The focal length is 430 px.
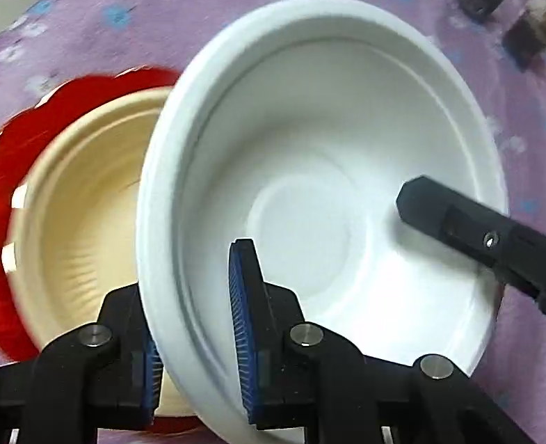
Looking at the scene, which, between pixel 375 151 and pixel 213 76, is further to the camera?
pixel 375 151

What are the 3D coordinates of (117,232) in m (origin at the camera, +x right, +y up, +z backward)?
(-0.072, -0.006, -0.191)

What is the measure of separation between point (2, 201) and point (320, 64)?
170 millimetres

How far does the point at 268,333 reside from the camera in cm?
8.4

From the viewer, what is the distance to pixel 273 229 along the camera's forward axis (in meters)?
0.140

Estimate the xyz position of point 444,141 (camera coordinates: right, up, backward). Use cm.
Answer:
(6.4, 2.7, -14.7)

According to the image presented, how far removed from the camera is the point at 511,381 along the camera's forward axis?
0.313 metres

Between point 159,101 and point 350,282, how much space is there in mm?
114

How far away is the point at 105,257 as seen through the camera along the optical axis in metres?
0.187

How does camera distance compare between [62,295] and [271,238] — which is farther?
[62,295]

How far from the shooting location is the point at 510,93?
45.0 centimetres

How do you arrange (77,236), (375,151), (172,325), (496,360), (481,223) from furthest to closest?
(496,360) > (77,236) > (375,151) > (481,223) > (172,325)

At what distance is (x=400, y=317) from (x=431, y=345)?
16mm

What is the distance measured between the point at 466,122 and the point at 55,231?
16.9cm

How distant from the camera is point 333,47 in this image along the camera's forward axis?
0.121 m

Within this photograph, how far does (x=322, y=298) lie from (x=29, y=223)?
11.8 cm

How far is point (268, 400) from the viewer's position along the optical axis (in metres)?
0.071

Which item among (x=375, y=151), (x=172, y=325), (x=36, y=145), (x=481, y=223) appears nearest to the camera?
(x=172, y=325)

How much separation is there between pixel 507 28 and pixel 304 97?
22.21 inches

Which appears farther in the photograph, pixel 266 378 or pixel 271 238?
pixel 271 238

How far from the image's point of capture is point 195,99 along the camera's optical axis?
0.089 metres

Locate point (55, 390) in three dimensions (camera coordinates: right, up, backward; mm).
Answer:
(-35, -30, -63)

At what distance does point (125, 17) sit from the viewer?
29.3cm
